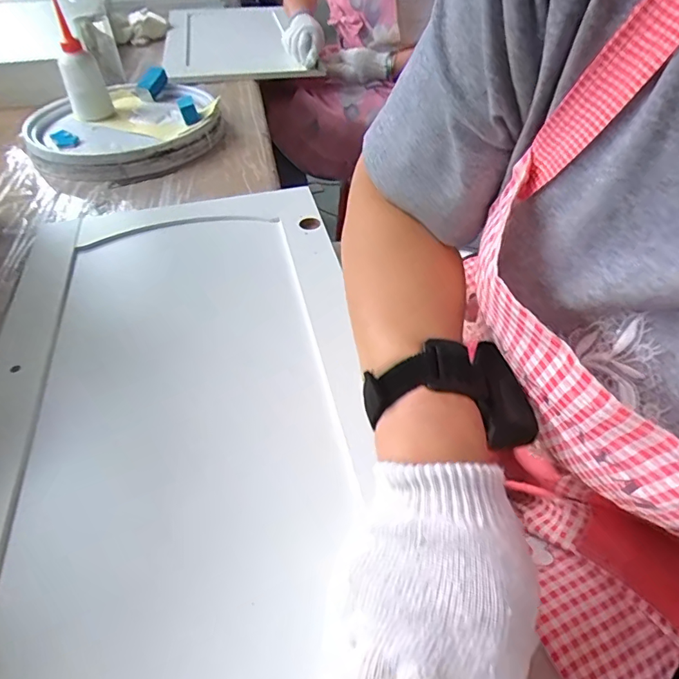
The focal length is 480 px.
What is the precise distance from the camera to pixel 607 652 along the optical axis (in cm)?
30.6

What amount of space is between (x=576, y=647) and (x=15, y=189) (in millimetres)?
809

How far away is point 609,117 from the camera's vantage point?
0.19 meters

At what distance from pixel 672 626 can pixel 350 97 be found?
40.92 inches

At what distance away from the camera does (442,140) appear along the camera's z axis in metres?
0.26

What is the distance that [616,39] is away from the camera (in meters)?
0.18

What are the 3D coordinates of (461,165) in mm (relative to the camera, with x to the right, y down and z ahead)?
(67, -95, 261)

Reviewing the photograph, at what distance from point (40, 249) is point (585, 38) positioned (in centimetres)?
57.1

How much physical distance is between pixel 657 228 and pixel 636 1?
0.273 feet

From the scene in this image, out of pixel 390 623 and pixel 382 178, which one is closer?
pixel 390 623

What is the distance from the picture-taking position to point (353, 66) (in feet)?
3.40

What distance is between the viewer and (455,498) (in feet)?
0.79

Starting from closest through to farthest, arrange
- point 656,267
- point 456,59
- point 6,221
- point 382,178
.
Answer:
point 656,267, point 456,59, point 382,178, point 6,221

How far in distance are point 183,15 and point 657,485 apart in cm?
151.3

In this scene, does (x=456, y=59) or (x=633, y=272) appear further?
(x=456, y=59)

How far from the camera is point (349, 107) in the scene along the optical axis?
3.405 ft

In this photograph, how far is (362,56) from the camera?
1.03 metres

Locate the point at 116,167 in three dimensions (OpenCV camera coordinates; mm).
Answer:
(-312, -242, 670)

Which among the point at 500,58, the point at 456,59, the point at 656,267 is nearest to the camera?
the point at 656,267

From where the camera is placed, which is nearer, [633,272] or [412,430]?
[633,272]

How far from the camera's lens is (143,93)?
80.8 cm

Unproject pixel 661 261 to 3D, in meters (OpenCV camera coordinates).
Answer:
(0.128, -0.031, 0.190)

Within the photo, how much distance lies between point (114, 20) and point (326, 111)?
0.54m
